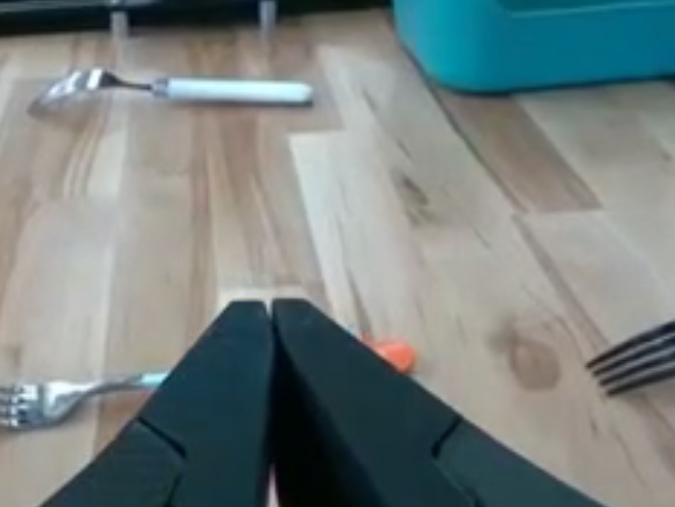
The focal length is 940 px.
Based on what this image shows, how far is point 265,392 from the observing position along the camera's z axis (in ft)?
0.263

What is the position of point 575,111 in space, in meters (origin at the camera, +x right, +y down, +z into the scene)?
(0.126, -0.078, 0.528)

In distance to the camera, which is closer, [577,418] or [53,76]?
[577,418]

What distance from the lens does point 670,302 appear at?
1.244 feet

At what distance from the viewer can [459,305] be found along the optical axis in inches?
14.88

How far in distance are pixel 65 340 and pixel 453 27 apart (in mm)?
286

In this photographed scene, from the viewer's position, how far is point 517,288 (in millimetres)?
388

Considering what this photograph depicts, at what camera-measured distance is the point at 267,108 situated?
53.8cm

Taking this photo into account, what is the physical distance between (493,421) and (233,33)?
40.2cm

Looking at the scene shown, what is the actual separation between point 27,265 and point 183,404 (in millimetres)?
345

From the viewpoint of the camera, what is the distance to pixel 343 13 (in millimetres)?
674

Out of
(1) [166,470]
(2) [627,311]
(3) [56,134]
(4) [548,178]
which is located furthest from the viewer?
(3) [56,134]

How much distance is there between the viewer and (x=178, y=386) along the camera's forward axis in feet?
0.264

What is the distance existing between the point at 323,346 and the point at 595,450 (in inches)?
9.42

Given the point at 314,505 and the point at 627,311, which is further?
the point at 627,311

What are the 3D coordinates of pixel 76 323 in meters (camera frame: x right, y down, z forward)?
(-0.104, 0.028, 0.364)

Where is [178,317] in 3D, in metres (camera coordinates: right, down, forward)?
(-0.063, 0.025, 0.367)

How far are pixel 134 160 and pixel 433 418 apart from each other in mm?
427

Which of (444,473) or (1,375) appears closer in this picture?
(444,473)

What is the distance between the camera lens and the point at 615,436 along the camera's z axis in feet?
1.040

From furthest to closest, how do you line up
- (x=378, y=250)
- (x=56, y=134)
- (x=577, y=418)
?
1. (x=56, y=134)
2. (x=378, y=250)
3. (x=577, y=418)

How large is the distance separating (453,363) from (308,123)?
215mm

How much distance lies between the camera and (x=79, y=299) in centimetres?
37.6
